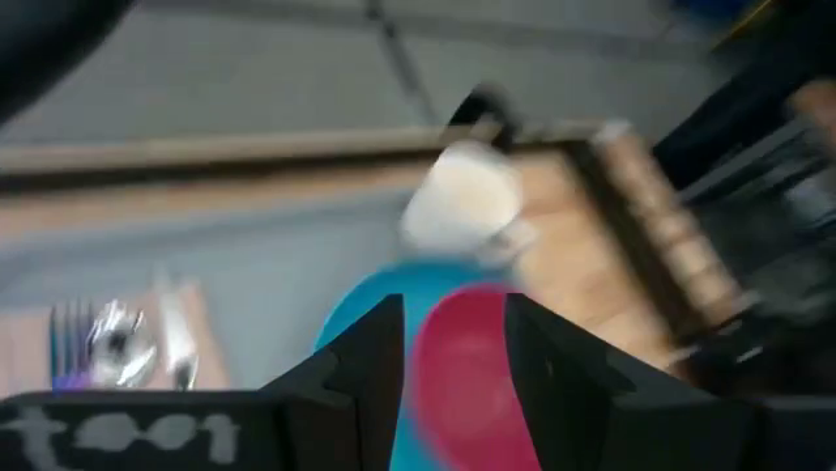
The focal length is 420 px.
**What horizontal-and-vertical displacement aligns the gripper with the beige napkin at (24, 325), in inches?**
11.6 in left and 4.1 in down

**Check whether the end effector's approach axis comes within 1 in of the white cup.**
No

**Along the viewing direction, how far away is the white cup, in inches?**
14.2 in

